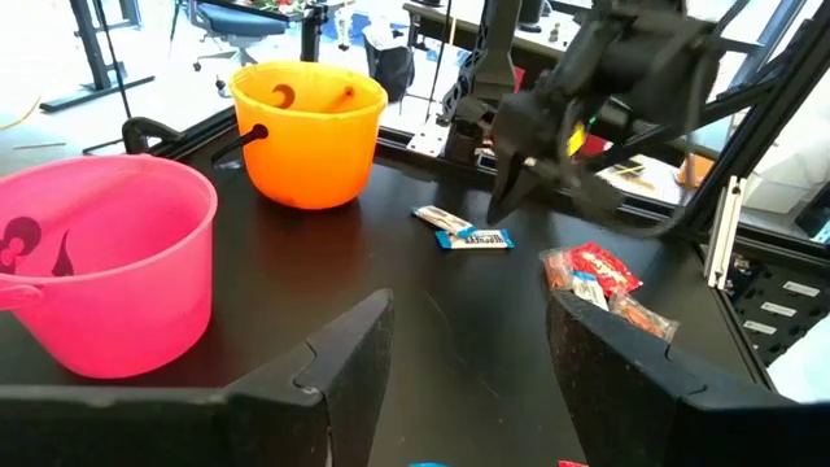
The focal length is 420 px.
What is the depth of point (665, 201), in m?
0.663
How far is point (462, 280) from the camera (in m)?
0.459
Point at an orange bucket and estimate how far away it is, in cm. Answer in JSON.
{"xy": [304, 96], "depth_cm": 55.7}
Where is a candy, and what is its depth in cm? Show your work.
Position in the image: (433, 214)
Edges: (416, 207), (470, 233)
Span in pixels = sqrt((470 - 416)**2 + (233 - 207)**2) = 60 px
Physical span ~ 7.8 cm
Distance = focal length * physical span / span in pixels = 420 * 7.8 / 60 = 54.6 cm
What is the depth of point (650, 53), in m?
0.294
